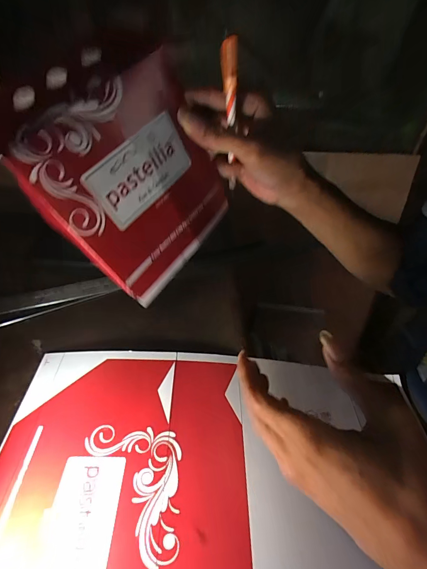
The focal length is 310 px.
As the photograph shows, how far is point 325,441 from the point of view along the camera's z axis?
0.183 metres

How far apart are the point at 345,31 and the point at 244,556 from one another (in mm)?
761

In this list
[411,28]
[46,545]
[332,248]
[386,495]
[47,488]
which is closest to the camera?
[386,495]

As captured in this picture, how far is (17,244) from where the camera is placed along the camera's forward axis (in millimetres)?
454

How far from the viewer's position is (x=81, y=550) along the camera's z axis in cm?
21.6

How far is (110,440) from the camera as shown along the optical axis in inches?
10.59

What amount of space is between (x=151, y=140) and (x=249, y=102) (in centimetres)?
9.2

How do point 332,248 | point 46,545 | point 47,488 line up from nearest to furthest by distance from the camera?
point 46,545
point 47,488
point 332,248

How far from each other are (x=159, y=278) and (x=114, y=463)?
155 mm

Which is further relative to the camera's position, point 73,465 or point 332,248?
point 332,248

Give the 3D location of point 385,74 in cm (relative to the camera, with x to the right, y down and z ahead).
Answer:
(37.7, -46.2, 67.9)

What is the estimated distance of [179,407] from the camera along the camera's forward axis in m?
0.293

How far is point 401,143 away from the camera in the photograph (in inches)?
31.63

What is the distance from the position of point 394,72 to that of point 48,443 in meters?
0.910

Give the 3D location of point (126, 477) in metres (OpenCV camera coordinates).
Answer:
(-0.069, 0.152, 0.249)

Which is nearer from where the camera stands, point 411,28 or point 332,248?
point 332,248

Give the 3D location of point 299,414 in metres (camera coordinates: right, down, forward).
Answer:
(0.054, 0.082, 0.198)

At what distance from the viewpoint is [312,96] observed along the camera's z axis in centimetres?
65.4

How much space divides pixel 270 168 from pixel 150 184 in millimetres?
103

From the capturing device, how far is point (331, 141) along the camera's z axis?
78.0cm

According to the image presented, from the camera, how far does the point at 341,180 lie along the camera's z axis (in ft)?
2.729

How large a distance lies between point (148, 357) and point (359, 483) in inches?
8.70

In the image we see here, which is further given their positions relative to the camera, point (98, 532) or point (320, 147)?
point (320, 147)
